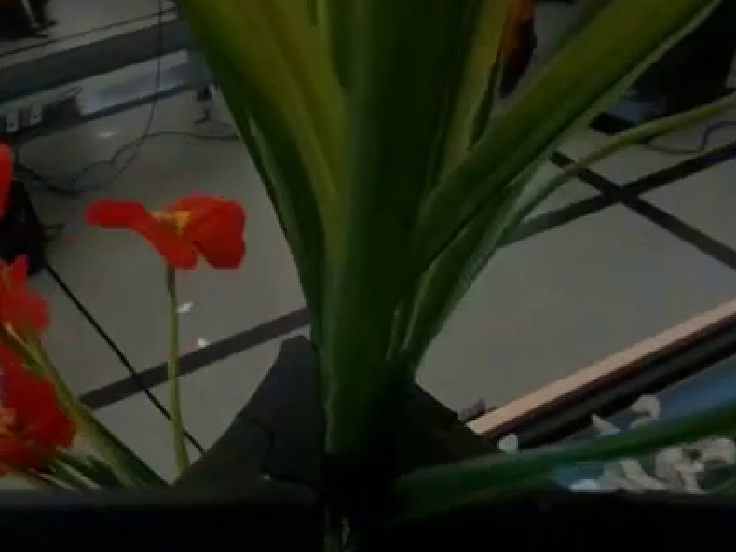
Prompt: How far into the scene is the spot at pixel <58, 303>, counting from the camera? Measure in m.
Response: Looks like 1.89 m.

Prompt: From this vantage point, how far off is the spot at pixel <86, 153>? Measure in m.
Response: Estimated at 2.65 m.

Prompt: Relative to the camera, is the spot at pixel <263, 243> nearer than the spot at pixel <207, 138>? Answer yes or no.
Response: yes

Prompt: Measured from the camera, is the spot at pixel <662, 241> farther than the spot at pixel <498, 465>? Answer yes or no.
Response: yes

Prompt: For the log: distance between the spot at pixel <207, 138> and the spot at pixel <498, 465>? Measure in m.
Response: The distance is about 2.80 m.

Prompt: How far from the camera would you say the spot at pixel <545, 306> is? Measure in m.
Response: That's 1.78 m.

